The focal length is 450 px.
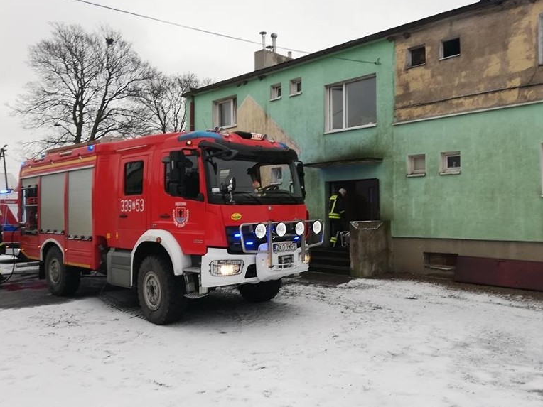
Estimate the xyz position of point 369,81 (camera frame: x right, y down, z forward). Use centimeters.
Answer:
(280, -348, 1276)

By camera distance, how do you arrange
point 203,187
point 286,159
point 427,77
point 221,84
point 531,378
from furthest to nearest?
point 221,84
point 427,77
point 286,159
point 203,187
point 531,378

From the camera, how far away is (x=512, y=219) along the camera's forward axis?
9626 millimetres

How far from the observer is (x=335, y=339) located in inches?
241

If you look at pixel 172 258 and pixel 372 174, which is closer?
pixel 172 258

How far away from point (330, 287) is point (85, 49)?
3012cm

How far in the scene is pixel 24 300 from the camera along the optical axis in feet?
29.4

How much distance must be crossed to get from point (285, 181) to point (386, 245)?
17.1 feet

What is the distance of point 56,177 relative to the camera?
31.0 ft

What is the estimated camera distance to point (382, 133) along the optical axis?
1207 centimetres

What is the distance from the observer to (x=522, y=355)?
546cm

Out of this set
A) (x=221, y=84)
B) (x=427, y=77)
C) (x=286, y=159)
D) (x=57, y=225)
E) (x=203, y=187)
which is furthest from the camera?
(x=221, y=84)

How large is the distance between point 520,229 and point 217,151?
6.90m

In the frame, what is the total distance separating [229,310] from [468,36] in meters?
8.24

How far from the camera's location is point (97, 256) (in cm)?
817

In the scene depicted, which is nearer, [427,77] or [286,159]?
[286,159]

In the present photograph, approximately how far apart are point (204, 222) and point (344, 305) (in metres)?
3.29

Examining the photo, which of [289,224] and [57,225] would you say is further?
[57,225]

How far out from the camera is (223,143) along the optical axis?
6.78 metres

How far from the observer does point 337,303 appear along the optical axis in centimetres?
835

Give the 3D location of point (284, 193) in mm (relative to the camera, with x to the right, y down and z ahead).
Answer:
(215, -161, 7288)

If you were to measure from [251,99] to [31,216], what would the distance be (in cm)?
838

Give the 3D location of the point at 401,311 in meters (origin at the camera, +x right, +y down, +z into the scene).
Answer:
(2.25, 1.88, 7.75)
